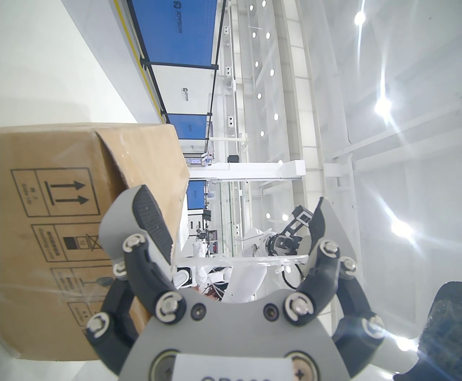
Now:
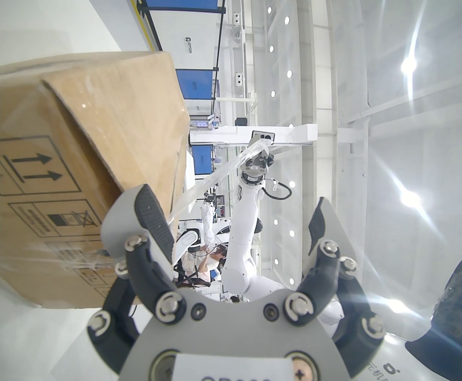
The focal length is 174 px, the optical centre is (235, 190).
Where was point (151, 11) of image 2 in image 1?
[152, 65]
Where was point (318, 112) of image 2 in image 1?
[304, 149]
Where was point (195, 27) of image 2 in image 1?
[191, 79]
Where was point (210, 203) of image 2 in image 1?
[203, 240]
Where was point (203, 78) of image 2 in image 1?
[198, 121]
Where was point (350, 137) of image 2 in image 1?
[336, 171]
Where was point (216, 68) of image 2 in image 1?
[209, 113]
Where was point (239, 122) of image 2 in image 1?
[231, 159]
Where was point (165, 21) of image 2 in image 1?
[164, 74]
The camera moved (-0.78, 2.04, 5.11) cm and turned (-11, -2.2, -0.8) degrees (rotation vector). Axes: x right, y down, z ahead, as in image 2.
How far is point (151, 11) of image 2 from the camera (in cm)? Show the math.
In image 1: (152, 65)
Lens distortion: too large to triangulate
Depth by eye ≈ 213.0 cm
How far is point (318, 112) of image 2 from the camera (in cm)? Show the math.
In image 1: (304, 149)
Lens distortion: small
Corrected for the turn = (304, 149) rotated by (11, 2.2, 0.8) degrees = (318, 112)
Disparity in x = 318 - 318 = 0 px, too small to triangulate
Depth by eye ≈ 441.8 cm
